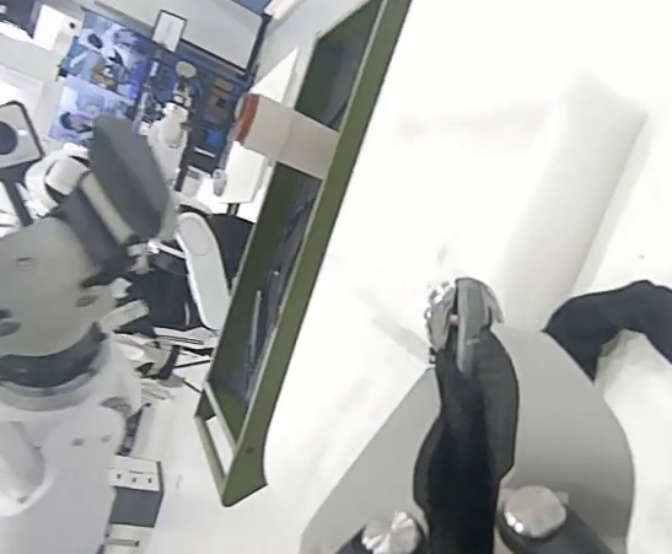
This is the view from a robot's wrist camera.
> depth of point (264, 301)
43.5 inches.
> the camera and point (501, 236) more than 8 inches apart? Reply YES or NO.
YES
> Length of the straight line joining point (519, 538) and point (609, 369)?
Approximately 8.4 inches.
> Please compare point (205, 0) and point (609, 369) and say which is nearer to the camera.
Point (609, 369) sits closer.
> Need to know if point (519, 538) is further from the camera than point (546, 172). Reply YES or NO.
NO
